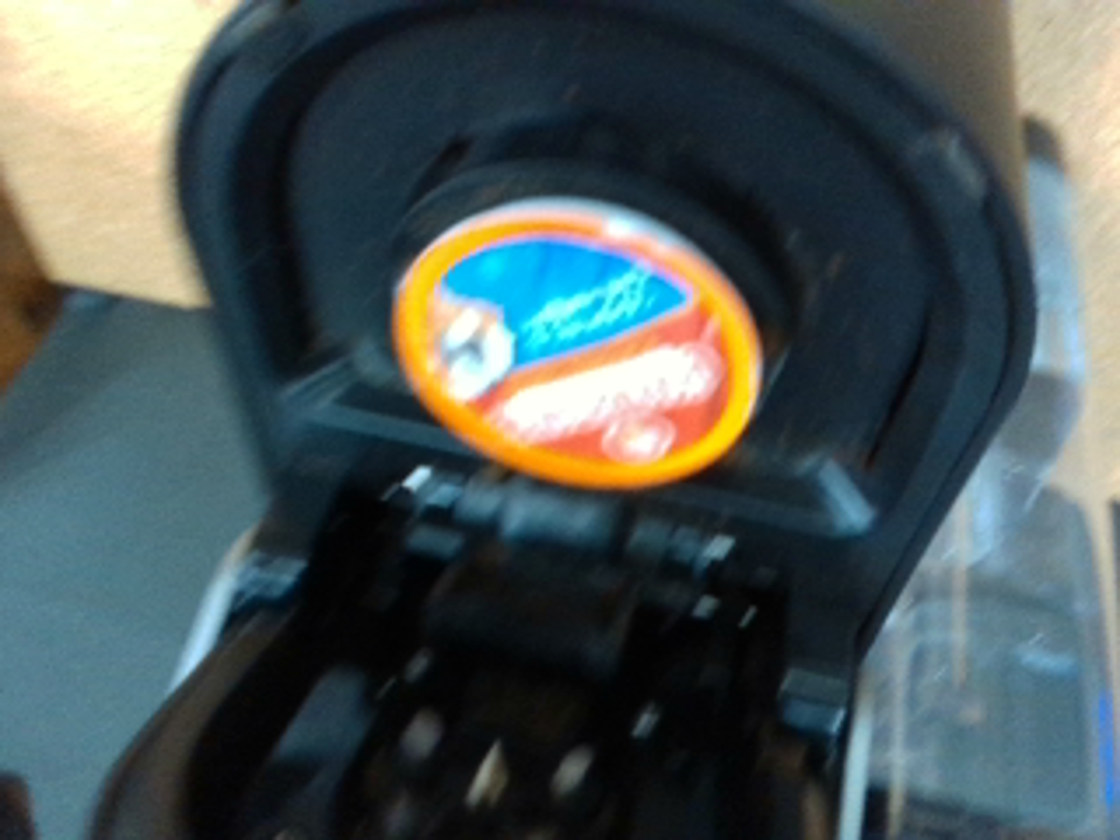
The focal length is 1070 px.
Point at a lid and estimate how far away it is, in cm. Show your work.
Pixel: (383, 148)
Edges: (187, 117), (1001, 408)
Size in pixels = √((1001 - 187)² + (408 - 117)²) = 864 px
Real size ≈ 11.3 cm
Distance = focal length × real size / size in pixels = 1070 × 11.3 / 864 = 14.0 cm
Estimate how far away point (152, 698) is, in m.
0.457
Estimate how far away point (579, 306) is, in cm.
13.8
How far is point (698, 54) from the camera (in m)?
0.121
